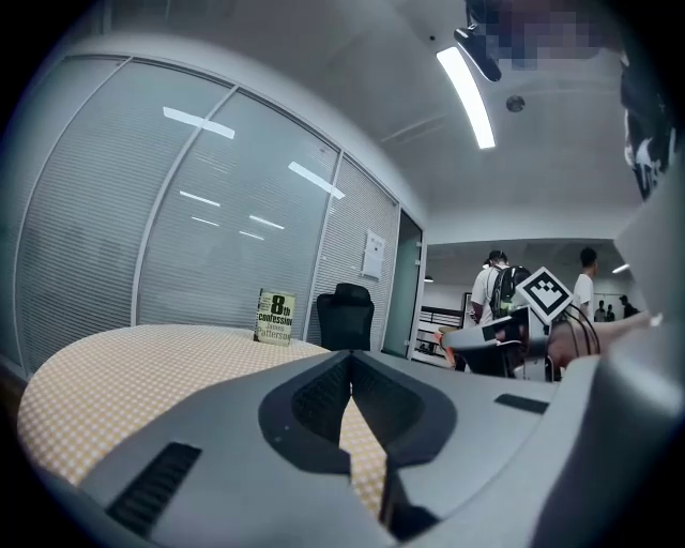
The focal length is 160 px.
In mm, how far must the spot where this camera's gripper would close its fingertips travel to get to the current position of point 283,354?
613

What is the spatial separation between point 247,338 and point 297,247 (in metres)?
0.671

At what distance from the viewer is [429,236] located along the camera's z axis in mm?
2684

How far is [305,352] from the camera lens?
2.189 ft

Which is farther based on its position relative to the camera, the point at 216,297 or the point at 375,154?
the point at 375,154

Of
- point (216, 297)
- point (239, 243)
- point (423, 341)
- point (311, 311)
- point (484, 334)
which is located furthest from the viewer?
point (423, 341)

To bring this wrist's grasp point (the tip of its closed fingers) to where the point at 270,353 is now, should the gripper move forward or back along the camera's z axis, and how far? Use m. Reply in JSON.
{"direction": "forward", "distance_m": 0.469}

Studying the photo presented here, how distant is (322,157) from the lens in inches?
47.95

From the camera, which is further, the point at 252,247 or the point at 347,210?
the point at 347,210

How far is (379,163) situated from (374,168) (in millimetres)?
173

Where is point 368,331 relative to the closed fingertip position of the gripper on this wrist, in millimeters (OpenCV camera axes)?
(198, 424, 1191)

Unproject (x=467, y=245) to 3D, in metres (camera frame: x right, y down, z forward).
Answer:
(2.140, -0.498, 2.402)

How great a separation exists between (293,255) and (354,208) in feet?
2.566

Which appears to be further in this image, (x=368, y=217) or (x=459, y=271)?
(x=459, y=271)

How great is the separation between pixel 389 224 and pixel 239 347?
6.199 feet

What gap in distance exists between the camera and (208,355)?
1.368 ft

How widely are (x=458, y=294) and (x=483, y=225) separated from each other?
2.688 meters

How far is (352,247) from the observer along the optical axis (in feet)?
4.848

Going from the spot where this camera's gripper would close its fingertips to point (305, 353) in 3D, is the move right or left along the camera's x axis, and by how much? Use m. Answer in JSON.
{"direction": "left", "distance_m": 0.175}

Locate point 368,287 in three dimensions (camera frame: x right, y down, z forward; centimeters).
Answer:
(25.5, 13.6, 165.3)

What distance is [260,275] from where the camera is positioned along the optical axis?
94.3 centimetres

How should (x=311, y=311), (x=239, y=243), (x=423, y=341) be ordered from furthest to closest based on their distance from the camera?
(x=423, y=341)
(x=311, y=311)
(x=239, y=243)

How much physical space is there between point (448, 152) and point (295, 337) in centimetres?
309.0

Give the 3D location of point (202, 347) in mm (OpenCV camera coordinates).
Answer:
(-520, 270, 455)

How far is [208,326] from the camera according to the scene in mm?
656

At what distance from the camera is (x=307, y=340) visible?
1.169m

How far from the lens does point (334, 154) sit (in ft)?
4.281
